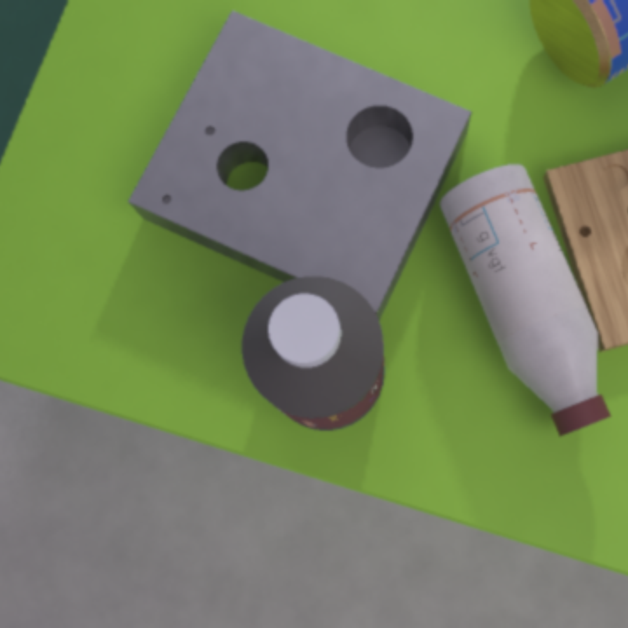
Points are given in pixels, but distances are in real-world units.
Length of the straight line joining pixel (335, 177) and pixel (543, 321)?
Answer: 5.6 in
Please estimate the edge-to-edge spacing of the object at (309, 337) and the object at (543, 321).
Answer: 2.4 in
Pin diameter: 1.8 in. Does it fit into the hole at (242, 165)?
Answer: no
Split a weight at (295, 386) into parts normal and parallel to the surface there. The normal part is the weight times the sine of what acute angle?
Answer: 37 deg
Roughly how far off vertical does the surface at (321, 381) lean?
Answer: 37 deg
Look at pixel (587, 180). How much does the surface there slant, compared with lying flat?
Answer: 0 deg
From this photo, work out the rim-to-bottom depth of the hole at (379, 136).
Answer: 1.1 in
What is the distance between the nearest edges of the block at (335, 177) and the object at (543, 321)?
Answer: 0.2 in
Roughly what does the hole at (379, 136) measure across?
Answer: 1.5 in
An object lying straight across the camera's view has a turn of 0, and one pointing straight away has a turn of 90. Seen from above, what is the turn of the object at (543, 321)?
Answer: 70 deg
